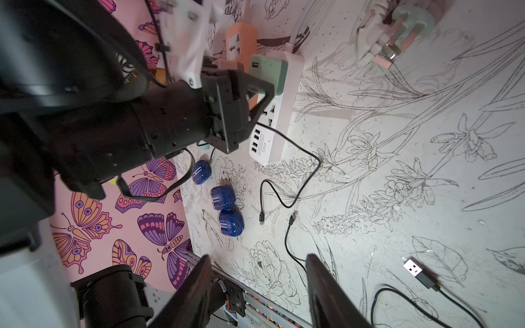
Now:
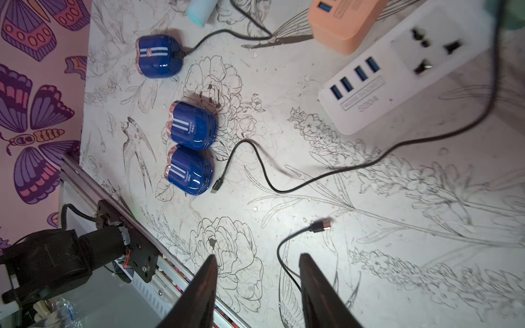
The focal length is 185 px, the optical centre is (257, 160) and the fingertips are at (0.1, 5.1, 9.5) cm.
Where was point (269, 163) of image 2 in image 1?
[259, 196]
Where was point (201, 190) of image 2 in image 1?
[238, 231]
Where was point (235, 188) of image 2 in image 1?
[253, 220]
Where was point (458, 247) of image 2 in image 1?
[350, 190]
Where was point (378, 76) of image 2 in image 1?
[261, 134]
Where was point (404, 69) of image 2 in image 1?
[266, 127]
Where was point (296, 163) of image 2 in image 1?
[267, 189]
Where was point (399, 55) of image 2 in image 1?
[262, 123]
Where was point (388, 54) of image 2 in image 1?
[259, 125]
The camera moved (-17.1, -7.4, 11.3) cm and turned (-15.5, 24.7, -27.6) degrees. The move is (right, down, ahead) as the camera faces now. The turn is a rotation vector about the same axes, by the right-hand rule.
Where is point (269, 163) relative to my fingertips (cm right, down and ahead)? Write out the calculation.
In image 1: (259, 196)
Lens distortion: small
Corrected for the turn = (259, 196) rotated by (15.5, -24.7, 27.6) degrees = (171, 124)
Shift in x = 171 − 269 = -98 px
Pixels from centre = 171 − 257 = -86 px
Depth = (focal length × move right − pixels from centre × move ahead) ÷ shift = (185 × (-17.1) − (-86) × 11.3) ÷ (-98) = (-3163.5 − (-971.8)) ÷ (-98) = -2191.7 ÷ (-98) = 22.4 cm
Right of the camera = (x − centre x) × depth ÷ focal length = (269 − 257) × 22.4 ÷ 185 = 1.5 cm
Down from the camera = (y − centre y) × depth ÷ focal length = (163 − 160) × 22.4 ÷ 185 = 0.4 cm
From the fingertips = (right, down, depth) − fingertips = (1.5, 0.4, 22.4) − (0.1, 5.1, 9.5) = (1.4, -4.7, 12.9) cm
Between the fingers? no
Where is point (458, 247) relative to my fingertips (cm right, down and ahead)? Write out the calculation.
In image 1: (350, 190)
Lens distortion: small
Corrected for the turn = (350, 190) rotated by (15.5, -24.7, 27.6) degrees = (255, 157)
Shift in x = 255 − 458 = -203 px
Pixels from centre = 255 − 257 = -2 px
Depth = (focal length × move right − pixels from centre × move ahead) ÷ shift = (185 × (-17.1) − (-2) × 11.3) ÷ (-203) = (-3163.5 − (-22.6)) ÷ (-203) = -3140.9 ÷ (-203) = 15.5 cm
Right of the camera ≈ 16.9 cm
Down from the camera ≈ 6.8 cm
From the fingertips = (right, down, depth) − fingertips = (16.9, 6.8, 15.5) − (0.1, 5.1, 9.5) = (16.8, 1.7, 6.0) cm
Between the fingers? no
